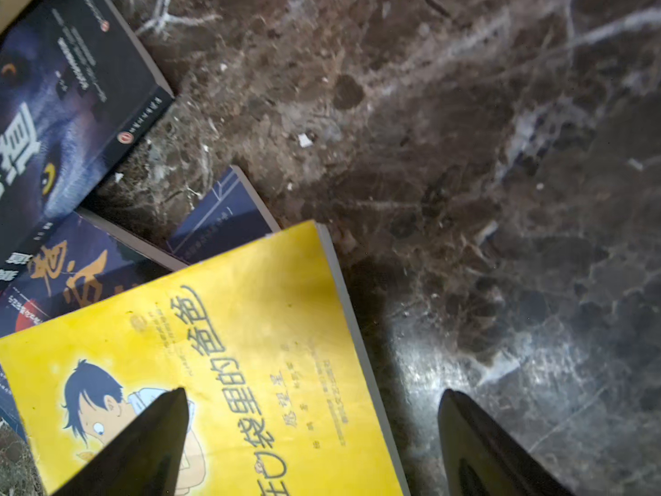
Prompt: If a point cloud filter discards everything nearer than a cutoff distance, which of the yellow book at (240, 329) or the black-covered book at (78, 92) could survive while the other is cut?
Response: the black-covered book

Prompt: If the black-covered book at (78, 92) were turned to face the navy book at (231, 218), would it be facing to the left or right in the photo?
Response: right

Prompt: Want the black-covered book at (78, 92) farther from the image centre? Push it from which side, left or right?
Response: right

